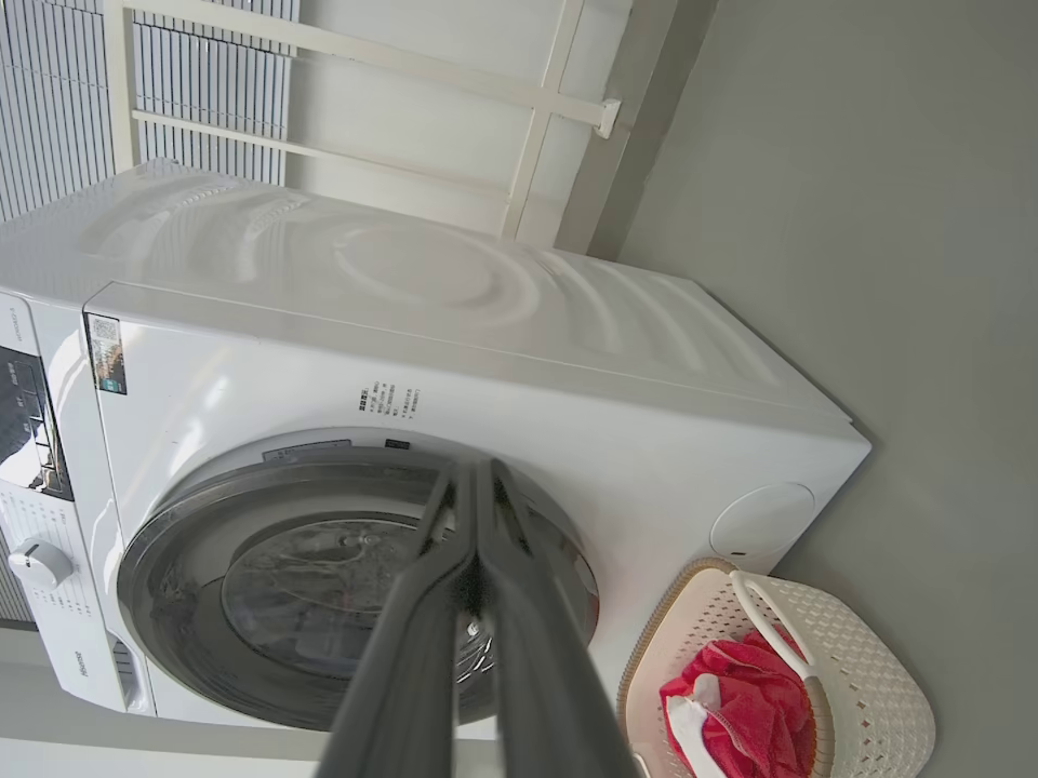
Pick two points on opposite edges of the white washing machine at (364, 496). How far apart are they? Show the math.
Real size ≈ 63.2 cm
Endpoints: (313, 727), (425, 222)
Size in the image = sqrt((425 - 313)^2 + (727 - 222)^2) = 517 px
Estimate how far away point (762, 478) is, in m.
0.478
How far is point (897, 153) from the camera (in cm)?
49.8
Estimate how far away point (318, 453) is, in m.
0.414
